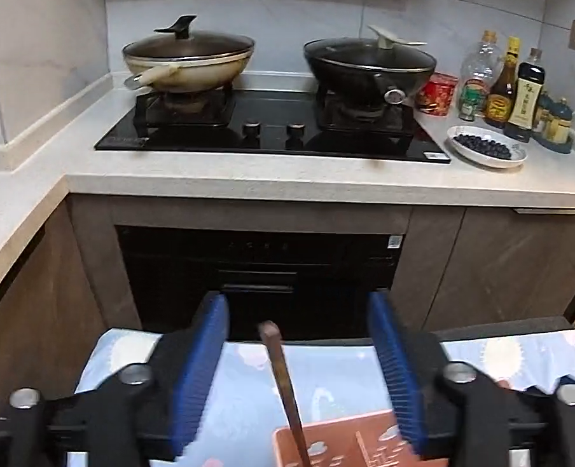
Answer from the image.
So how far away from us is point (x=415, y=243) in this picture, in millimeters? 781 millimeters
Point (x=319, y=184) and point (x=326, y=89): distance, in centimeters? 36.3 centimeters
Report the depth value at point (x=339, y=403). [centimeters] 38.9 centimeters
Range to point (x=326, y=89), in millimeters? 920 millimeters
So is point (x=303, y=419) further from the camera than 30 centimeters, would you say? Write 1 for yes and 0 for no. 1
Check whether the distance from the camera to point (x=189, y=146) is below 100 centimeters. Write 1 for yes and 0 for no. 1
